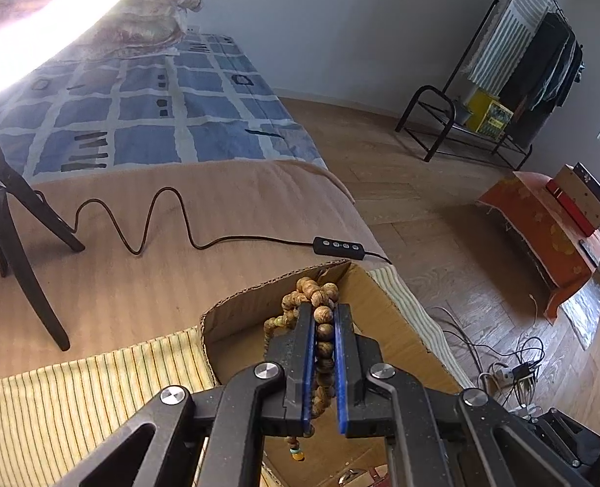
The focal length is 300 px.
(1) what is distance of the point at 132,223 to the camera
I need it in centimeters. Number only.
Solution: 32.0
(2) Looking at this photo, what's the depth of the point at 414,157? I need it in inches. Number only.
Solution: 61.2
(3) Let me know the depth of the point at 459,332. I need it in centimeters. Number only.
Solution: 80.0
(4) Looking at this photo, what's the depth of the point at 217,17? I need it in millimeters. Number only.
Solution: 1053
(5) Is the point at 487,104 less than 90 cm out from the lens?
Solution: No.
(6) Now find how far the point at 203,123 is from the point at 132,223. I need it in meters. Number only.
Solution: 0.294
